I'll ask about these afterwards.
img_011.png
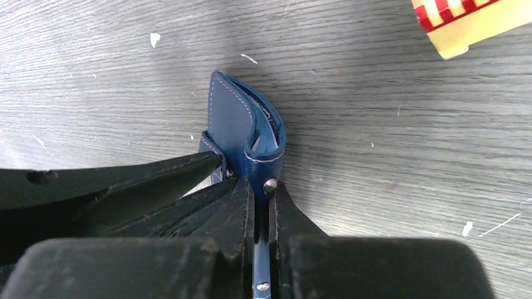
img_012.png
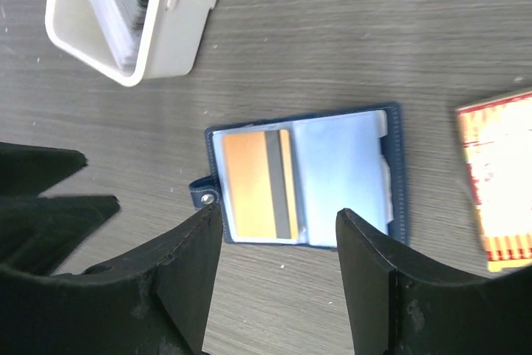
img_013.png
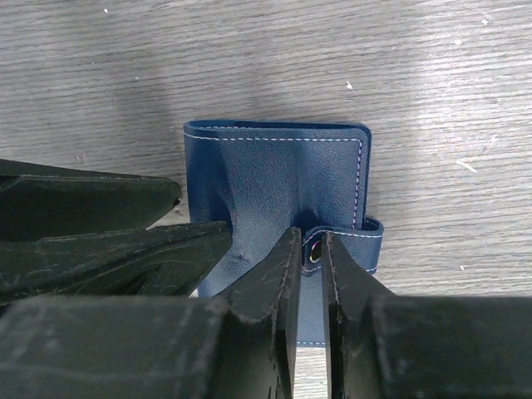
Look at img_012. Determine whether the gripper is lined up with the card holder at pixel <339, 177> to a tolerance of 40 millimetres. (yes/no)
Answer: no
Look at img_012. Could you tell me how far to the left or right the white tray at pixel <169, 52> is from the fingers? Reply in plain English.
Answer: 79 millimetres to the left, roughly.
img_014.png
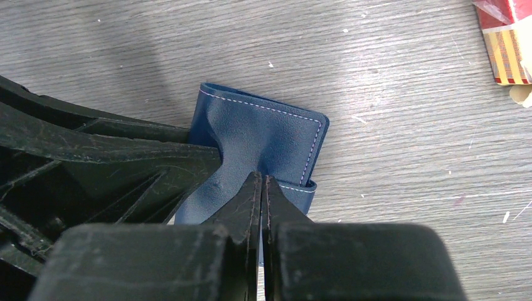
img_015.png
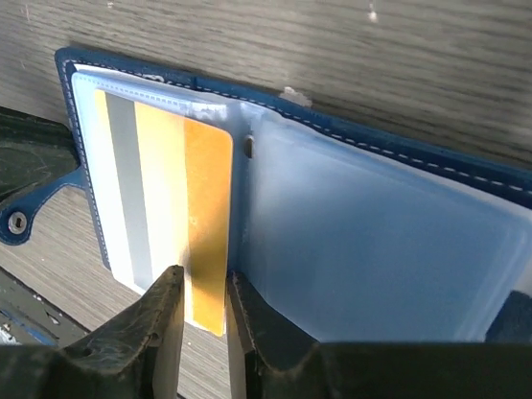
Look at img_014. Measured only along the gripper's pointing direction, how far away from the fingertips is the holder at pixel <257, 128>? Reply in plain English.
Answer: About 23 millimetres, forward only.
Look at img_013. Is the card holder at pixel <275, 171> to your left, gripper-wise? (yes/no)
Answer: yes
